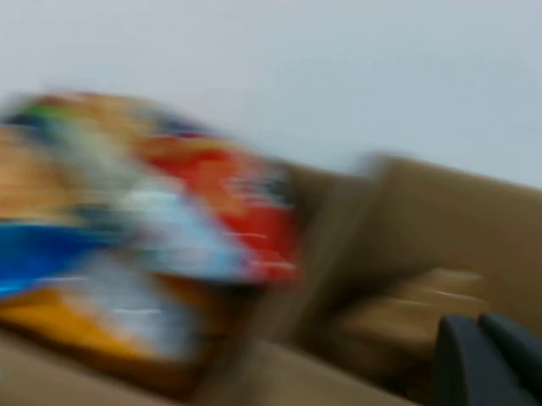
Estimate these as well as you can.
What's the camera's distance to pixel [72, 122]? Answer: 34.8 centimeters
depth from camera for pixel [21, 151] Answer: 33.1 centimeters
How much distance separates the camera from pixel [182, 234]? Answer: 31.8 centimeters
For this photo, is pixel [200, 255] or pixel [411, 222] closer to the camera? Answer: pixel [200, 255]
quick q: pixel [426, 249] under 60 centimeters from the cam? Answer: yes
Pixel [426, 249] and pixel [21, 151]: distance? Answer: 28.4 centimeters
